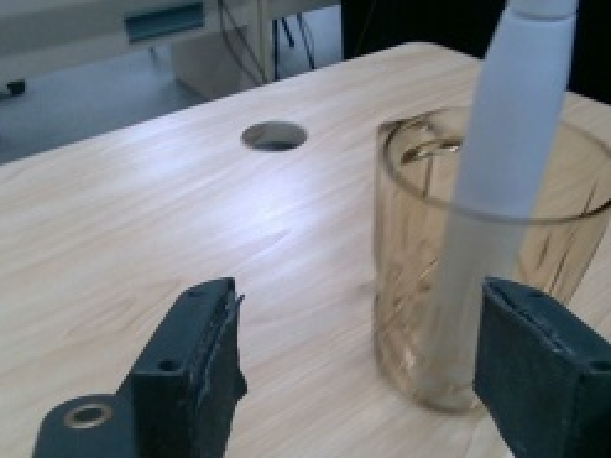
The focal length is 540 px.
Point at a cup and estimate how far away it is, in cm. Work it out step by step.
Location: (426, 330)
Opposite edges: (373, 256), (586, 262)
Span in pixels = √((586 - 373)² + (262 - 256)²) = 213 px
Physical span ≈ 7.0 cm
Depth = focal length × physical span / span in pixels = 540 × 7.0 / 213 = 17.7 cm
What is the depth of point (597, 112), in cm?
42.3
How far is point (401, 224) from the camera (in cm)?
17.5
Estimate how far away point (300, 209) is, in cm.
32.8
